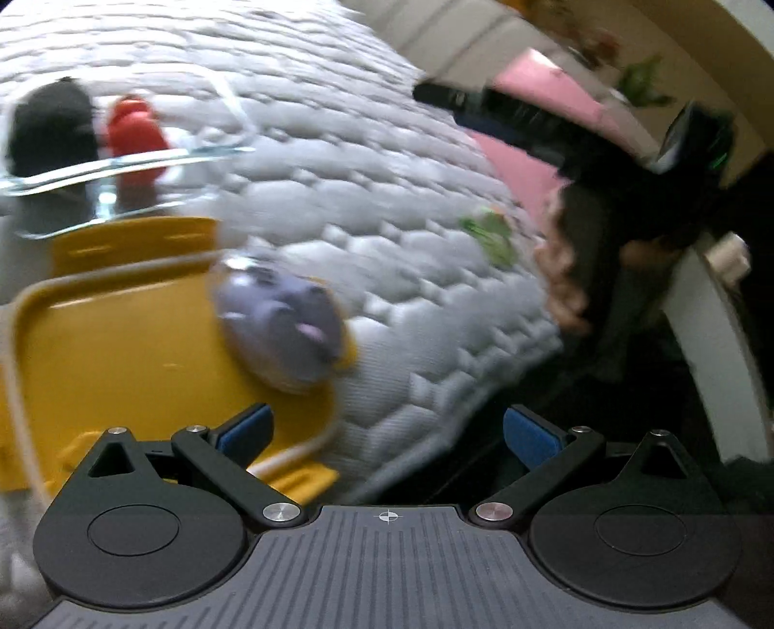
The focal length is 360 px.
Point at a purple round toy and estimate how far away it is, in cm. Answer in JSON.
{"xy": [285, 320], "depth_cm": 18.1}
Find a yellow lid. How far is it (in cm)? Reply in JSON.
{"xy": [120, 349], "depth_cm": 14.9}
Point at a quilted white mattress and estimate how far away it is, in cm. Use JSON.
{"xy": [387, 232], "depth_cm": 34.2}
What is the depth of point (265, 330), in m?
0.172
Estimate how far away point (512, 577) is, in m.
0.043
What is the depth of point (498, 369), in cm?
34.4
